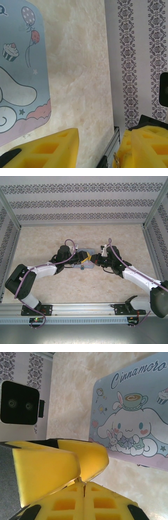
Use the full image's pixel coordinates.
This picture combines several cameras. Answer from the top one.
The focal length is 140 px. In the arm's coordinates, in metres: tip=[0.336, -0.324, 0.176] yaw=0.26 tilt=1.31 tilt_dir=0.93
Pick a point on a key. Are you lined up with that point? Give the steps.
Key: pixel (115, 160)
Where the gripper would land if lowered straight down: (15, 129)
Error right in the picture ≈ 0.009 m
Error up in the picture ≈ -0.018 m
Picture right, in the arm's axes = (cos(yaw), sin(yaw)) = (cos(0.26), sin(0.26)) = (0.966, 0.257)
Picture up, in the arm's axes = (-sin(yaw), cos(yaw)) = (-0.257, 0.966)
Move = error right × picture right + error up × picture up = 0.009 × (0.966, 0.257) + (-0.018) × (-0.257, 0.966) = (0.013, -0.015) m
Goal = tip + move = (0.336, -0.324) + (0.013, -0.015) = (0.349, -0.339) m
Length of the move = √(0.013² + (-0.015)²) = 0.01985 m
Lined up (within 0.02 m)? 0.01985 < 0.02, so yes
